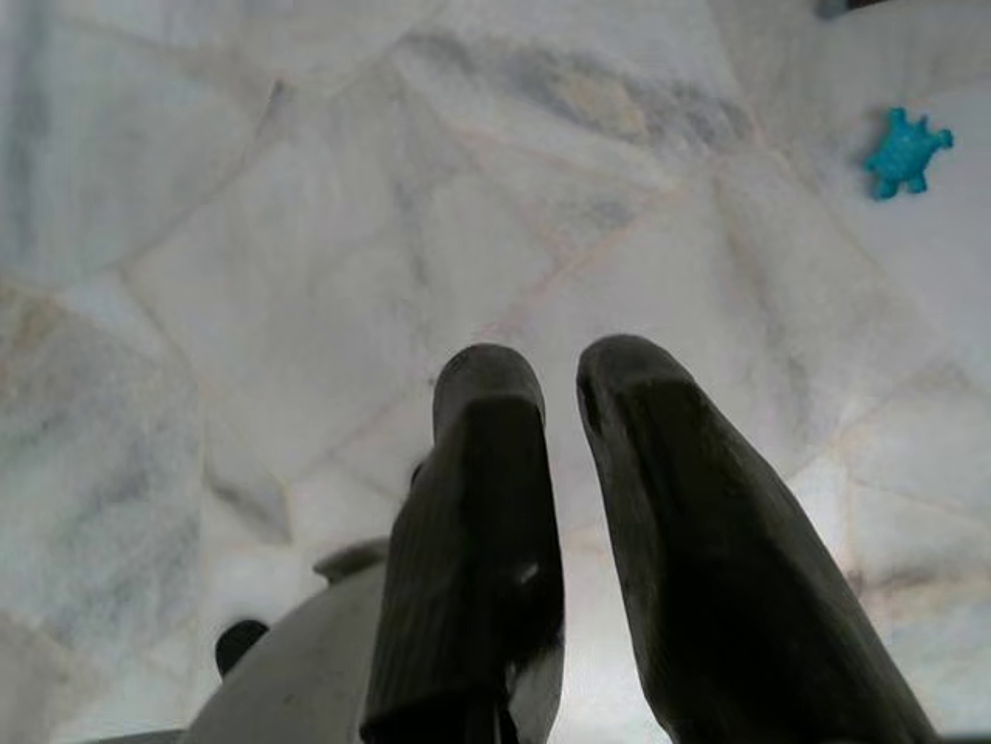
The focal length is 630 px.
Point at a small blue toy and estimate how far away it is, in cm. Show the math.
Location: (901, 151)
Opposite edges: (886, 199), (926, 118)
Apparent size = √((926 − 886)² + (199 − 118)²) = 90 px
True size ≈ 8.8 cm
Distance = focal length × true size ÷ apparent size = 630 × 8.8 ÷ 90 = 61.6 cm
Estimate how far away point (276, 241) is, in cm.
66.9
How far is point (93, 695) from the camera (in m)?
0.650
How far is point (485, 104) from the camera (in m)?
0.663
